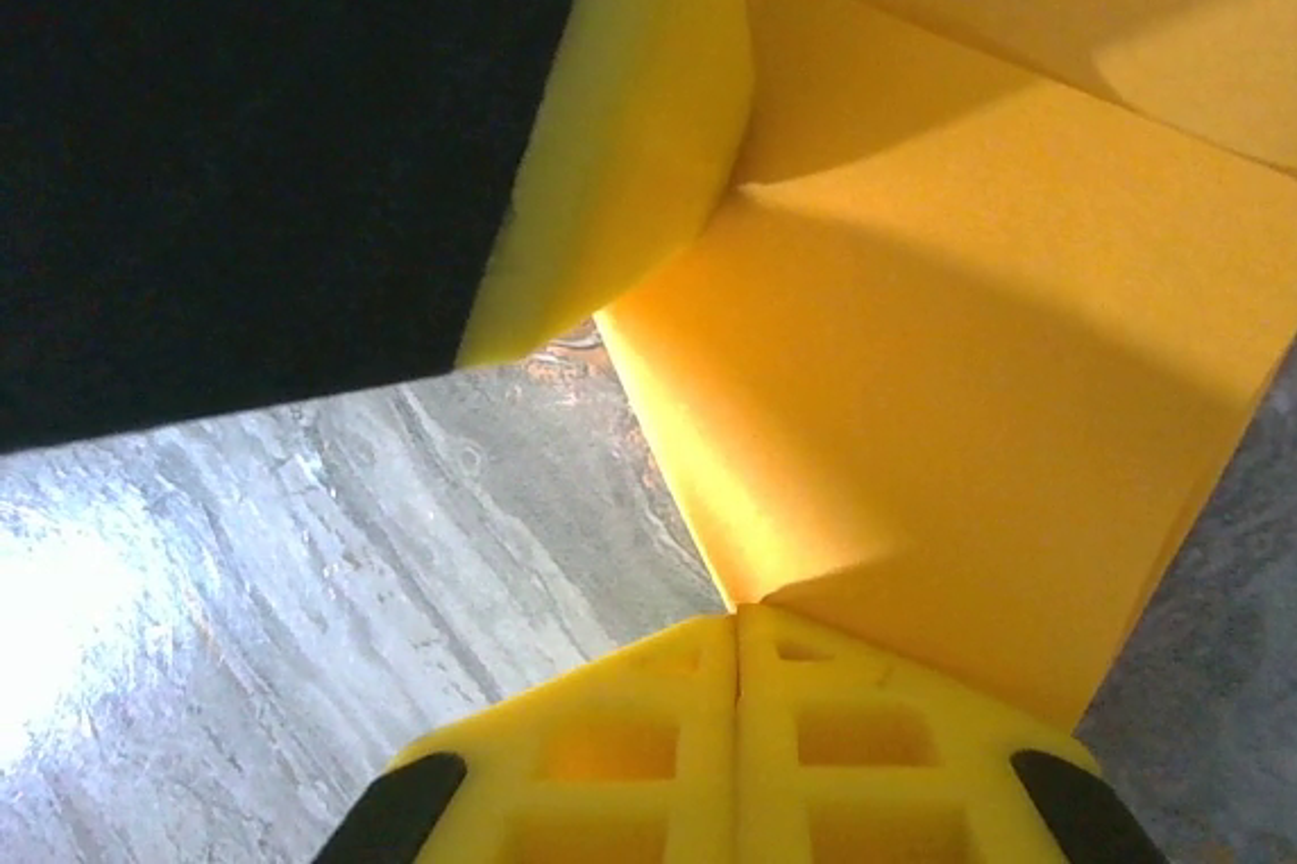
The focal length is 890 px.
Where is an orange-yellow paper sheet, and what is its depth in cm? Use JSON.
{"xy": [948, 370], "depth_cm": 7.9}
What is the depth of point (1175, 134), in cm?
7.1
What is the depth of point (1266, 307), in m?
0.071
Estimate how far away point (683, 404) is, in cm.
8.9
